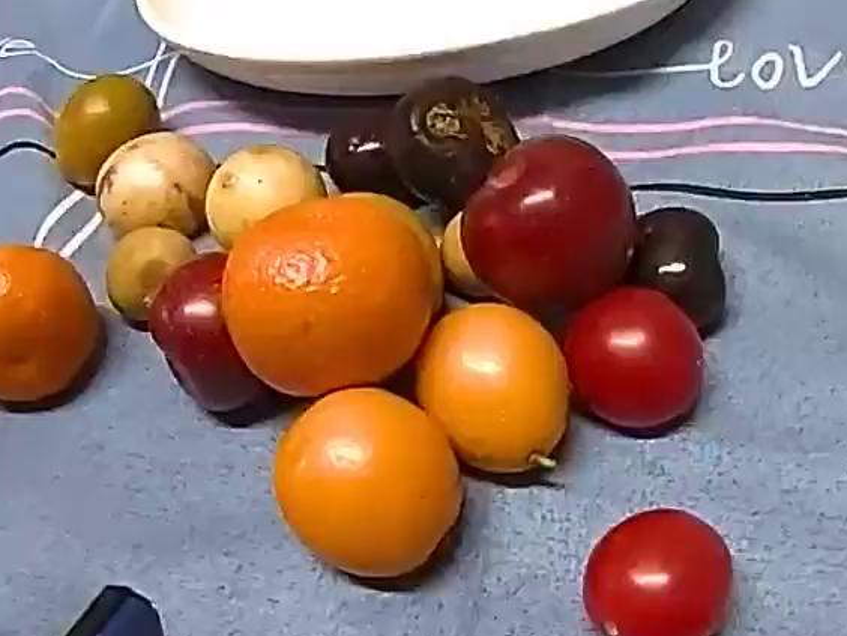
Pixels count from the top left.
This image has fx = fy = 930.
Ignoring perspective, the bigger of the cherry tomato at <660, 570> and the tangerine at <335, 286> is the tangerine.
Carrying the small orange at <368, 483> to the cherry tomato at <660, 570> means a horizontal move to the right in the frame.
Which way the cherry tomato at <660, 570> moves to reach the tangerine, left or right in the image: left.
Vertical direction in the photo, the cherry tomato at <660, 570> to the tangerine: up.
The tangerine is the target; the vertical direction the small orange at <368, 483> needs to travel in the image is up.
